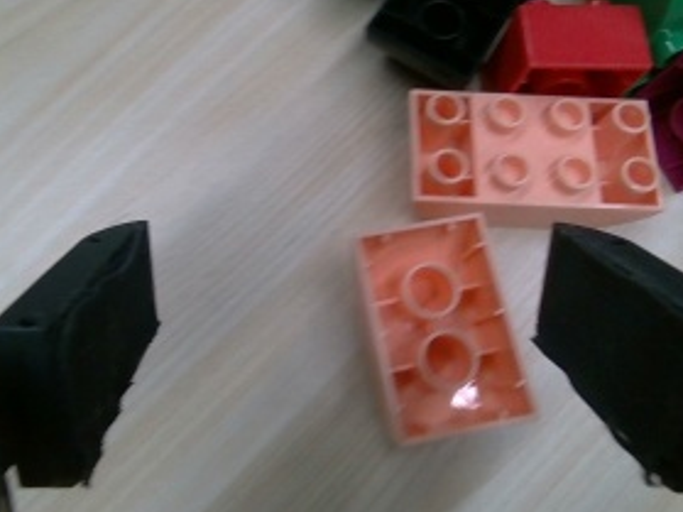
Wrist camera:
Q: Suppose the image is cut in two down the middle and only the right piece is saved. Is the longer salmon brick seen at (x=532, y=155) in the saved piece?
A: yes
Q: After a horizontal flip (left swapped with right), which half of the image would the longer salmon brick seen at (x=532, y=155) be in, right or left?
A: left
